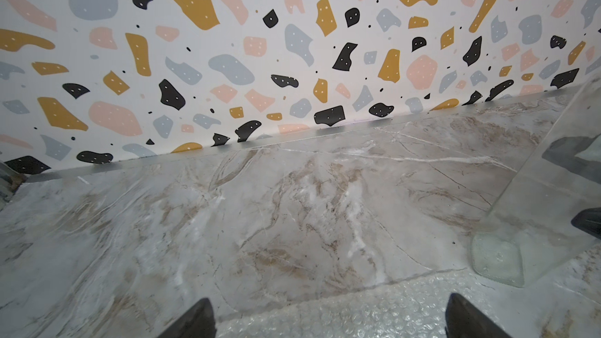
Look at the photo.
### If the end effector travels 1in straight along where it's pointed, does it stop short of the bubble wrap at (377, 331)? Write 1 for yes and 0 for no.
1

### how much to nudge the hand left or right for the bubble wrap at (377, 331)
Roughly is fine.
5cm right

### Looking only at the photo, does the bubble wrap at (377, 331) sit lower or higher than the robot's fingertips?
lower

